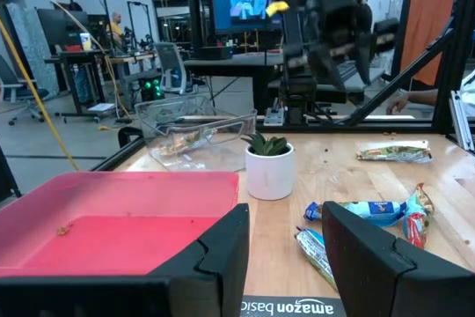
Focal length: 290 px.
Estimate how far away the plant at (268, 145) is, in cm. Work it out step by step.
Actual size: about 7.3 cm
Endpoints: (243, 140), (289, 150)
Apparent size = sqrt((289 - 243)^2 + (150 - 140)^2) = 47 px
Depth = focal length * actual size / apparent size = 290 * 7.3 / 47 = 45.0 cm
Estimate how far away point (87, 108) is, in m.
4.528
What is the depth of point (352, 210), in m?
0.366
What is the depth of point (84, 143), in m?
3.400
